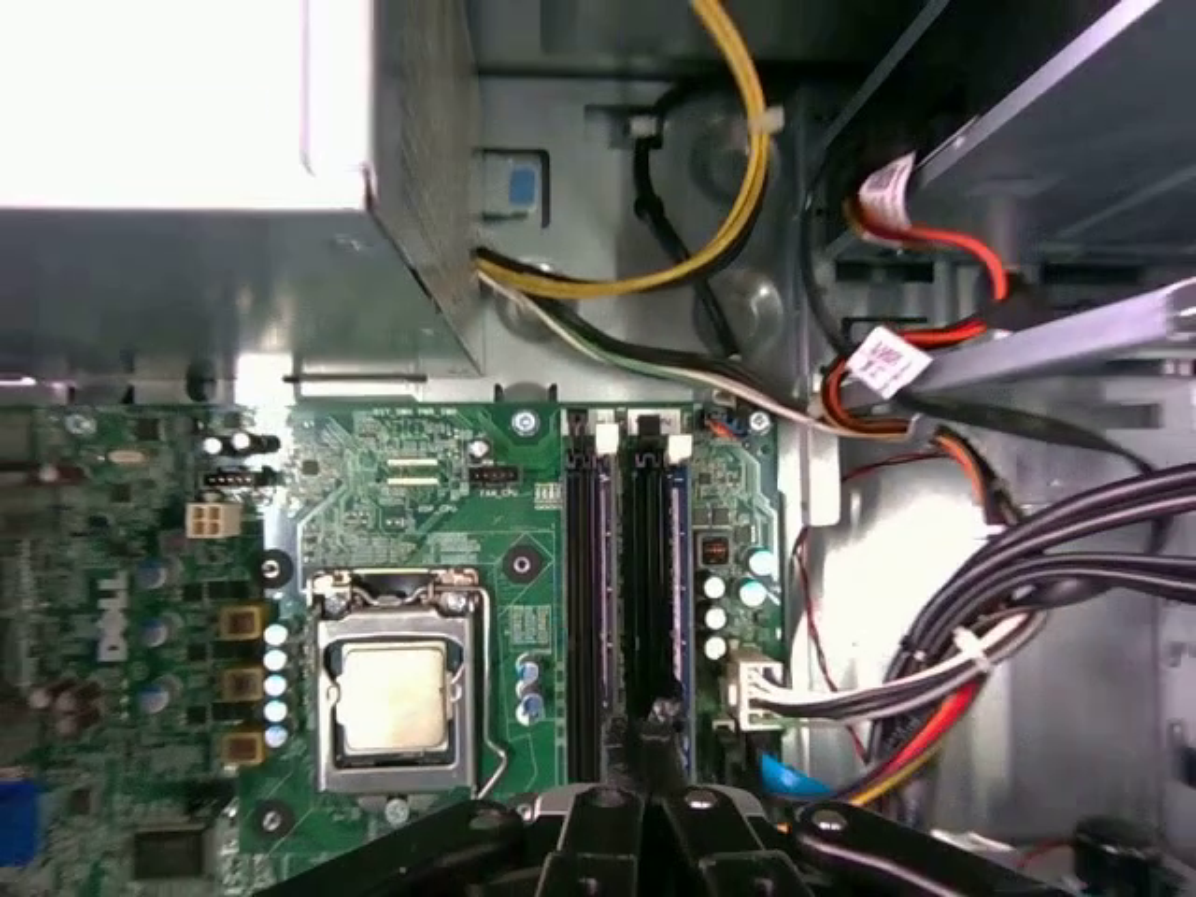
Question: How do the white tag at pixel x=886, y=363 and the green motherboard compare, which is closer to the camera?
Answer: white tag

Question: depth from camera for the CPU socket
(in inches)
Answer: 8.6

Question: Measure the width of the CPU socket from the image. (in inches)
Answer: 1.8

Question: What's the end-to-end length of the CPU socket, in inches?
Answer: 2.6

